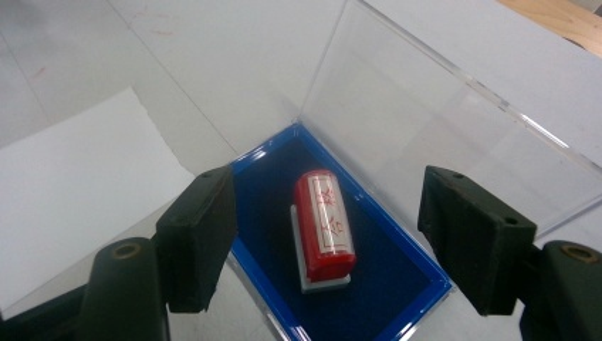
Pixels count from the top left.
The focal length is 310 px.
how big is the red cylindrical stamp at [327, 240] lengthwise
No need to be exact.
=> Approximately 5cm.
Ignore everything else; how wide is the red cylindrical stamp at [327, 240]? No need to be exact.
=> I'd estimate 2cm.
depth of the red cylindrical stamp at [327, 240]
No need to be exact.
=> I'd estimate 13cm.
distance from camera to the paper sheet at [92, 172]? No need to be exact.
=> That's 20cm.
